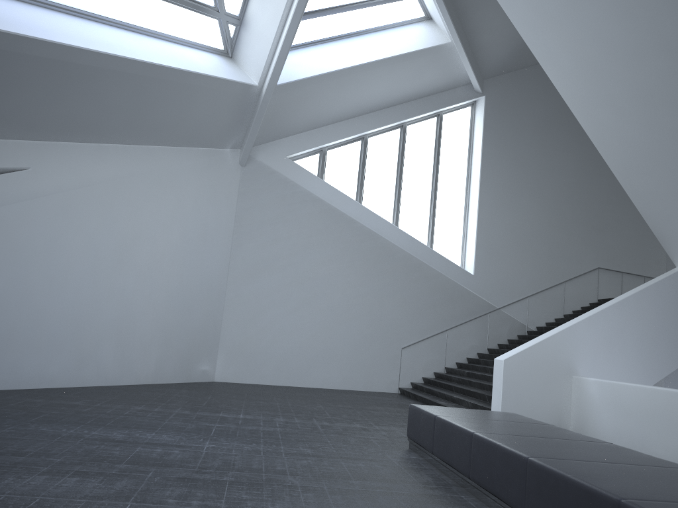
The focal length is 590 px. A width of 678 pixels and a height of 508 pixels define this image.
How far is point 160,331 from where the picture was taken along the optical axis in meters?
12.8

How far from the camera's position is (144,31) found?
11.3 metres

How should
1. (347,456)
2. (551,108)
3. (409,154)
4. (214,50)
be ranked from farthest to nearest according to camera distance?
(551,108), (409,154), (214,50), (347,456)

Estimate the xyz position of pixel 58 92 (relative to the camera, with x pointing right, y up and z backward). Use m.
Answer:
(-4.60, 2.66, -9.64)

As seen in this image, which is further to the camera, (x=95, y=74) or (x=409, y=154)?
(x=409, y=154)

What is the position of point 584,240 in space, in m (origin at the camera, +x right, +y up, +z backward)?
(8.43, 0.47, -20.13)

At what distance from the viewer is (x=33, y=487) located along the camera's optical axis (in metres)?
4.39

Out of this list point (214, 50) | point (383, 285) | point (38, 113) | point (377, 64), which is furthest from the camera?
point (383, 285)

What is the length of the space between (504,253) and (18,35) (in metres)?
14.6

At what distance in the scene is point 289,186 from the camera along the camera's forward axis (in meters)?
15.9

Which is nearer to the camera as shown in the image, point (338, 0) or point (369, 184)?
point (338, 0)

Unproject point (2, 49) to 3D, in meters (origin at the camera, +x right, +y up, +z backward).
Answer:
(-4.78, 2.90, -8.34)

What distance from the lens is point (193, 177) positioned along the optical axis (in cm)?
1365

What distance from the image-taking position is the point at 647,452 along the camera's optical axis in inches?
343

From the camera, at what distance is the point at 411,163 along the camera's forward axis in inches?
721

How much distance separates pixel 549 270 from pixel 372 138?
24.2ft

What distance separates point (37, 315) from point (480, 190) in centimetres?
1320

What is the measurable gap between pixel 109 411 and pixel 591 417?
7.93 metres

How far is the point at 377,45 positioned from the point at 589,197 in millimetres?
9754

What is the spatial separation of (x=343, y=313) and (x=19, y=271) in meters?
8.60

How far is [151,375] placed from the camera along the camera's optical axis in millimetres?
12569

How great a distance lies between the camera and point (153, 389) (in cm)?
1151

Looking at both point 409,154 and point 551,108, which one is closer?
point 409,154
